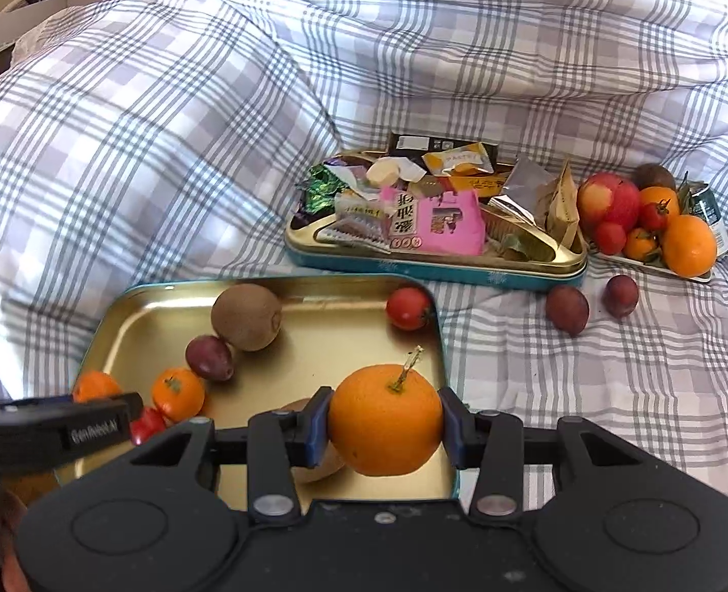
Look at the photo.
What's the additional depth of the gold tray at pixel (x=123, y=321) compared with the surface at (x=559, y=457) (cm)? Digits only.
25
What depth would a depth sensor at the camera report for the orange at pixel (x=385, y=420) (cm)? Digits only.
11
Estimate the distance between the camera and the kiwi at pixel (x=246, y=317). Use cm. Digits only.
28
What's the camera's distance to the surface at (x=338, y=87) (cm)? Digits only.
45
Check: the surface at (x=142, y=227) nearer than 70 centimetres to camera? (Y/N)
Y
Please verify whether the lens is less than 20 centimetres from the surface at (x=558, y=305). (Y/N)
N
